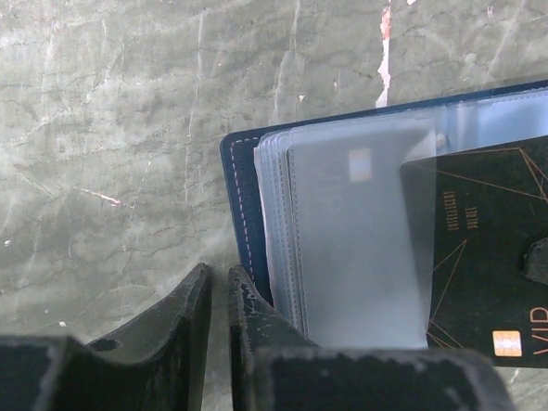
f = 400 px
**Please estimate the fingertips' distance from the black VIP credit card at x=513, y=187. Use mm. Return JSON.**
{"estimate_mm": 105}

